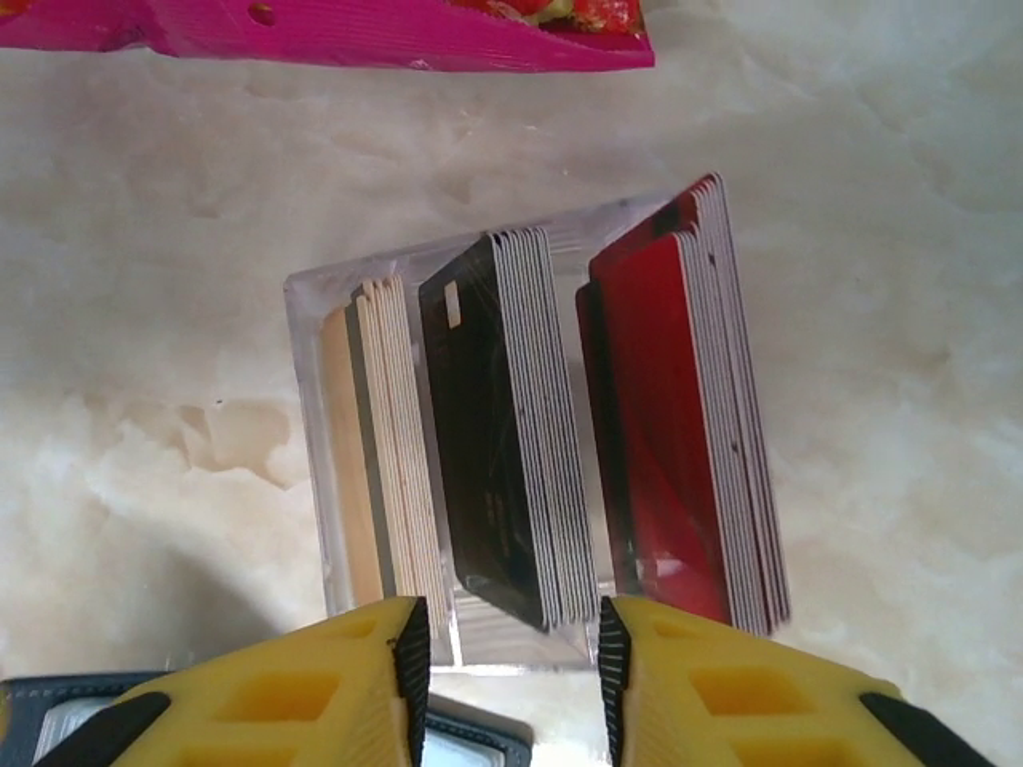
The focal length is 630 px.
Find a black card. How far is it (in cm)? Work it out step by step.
Pixel: (459, 299)
Endpoints: (453, 261), (502, 609)
Apparent size = sqrt((502 - 453)^2 + (609 - 261)^2) = 351 px
Physical size: about 8.3 cm
Depth = focal length * physical size / apparent size = 630 * 8.3 / 351 = 14.9 cm
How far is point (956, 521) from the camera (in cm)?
18.6
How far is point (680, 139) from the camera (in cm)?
19.5
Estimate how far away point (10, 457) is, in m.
0.219
